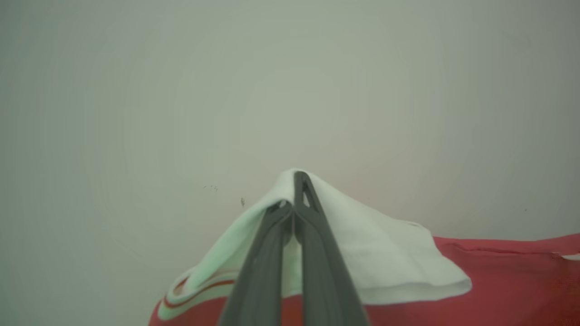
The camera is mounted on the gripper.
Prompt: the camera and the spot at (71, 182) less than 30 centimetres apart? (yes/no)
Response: Yes

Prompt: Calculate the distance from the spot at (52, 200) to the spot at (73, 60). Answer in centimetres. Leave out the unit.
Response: 13.6

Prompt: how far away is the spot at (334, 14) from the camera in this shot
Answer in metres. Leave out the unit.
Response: 0.279

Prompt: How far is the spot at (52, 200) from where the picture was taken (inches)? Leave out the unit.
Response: 7.8

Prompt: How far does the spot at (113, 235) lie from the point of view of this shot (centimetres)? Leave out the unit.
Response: 22.0

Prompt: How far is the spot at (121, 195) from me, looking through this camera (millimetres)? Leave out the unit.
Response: 215

